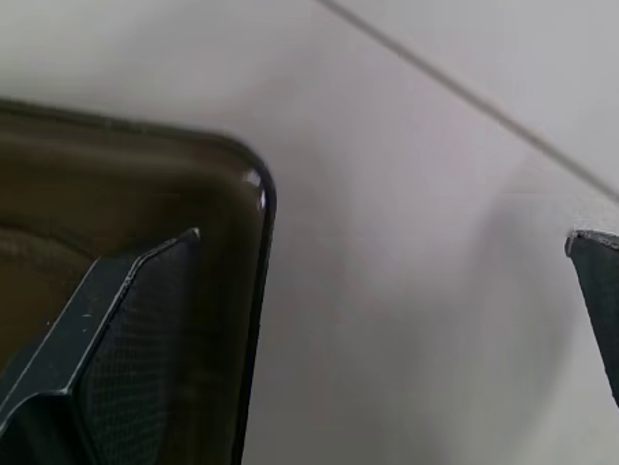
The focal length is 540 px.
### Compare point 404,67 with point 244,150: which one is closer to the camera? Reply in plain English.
Point 244,150.

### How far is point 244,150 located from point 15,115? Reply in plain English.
Around 4.7 centimetres.

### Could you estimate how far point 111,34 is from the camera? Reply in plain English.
It's roughly 12.7 centimetres from the lens.

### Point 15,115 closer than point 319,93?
Yes

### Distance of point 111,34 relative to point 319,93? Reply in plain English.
approx 5.2 centimetres

